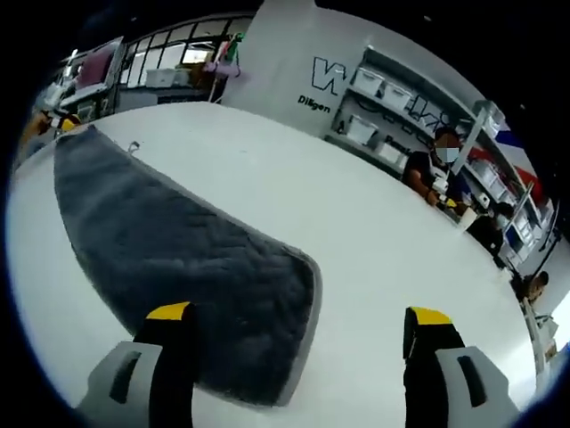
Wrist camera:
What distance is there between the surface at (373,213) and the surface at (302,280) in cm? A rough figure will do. 29
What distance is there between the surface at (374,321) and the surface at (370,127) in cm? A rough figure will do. 209
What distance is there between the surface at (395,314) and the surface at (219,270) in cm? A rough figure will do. 21
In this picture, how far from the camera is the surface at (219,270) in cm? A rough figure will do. 14
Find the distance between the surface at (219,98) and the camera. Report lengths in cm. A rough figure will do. 217
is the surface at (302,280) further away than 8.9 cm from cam yes
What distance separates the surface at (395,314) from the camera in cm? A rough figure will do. 19
